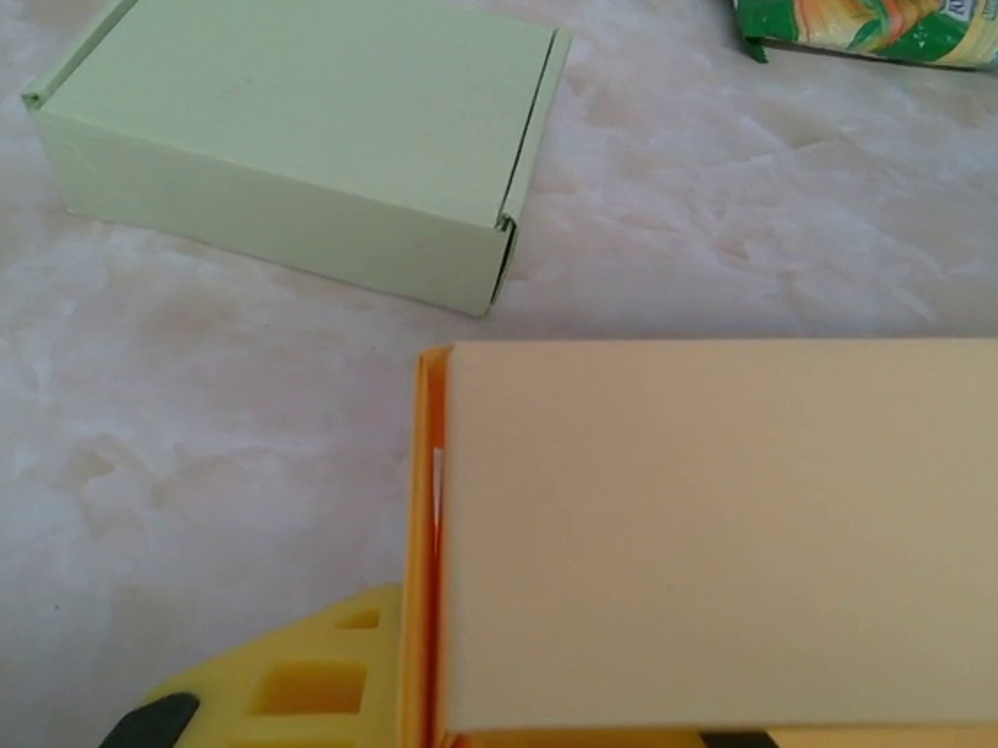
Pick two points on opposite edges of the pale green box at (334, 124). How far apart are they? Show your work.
Real span ≈ 14.8 cm
Opposite edges: (69, 57), (528, 174)
Span in pixels = √((528 − 69)² + (174 − 57)²) = 474 px
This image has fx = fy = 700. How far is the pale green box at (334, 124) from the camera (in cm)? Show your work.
Distance = focal length × real span / span in pixels = 700 × 14.8 / 474 = 21.9 cm
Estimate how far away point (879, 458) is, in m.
0.06
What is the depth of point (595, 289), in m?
0.24
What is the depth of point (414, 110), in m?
0.22
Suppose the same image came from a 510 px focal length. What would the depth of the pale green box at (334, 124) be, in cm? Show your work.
Distance = focal length × real span / span in pixels = 510 × 14.8 / 474 = 15.9 cm
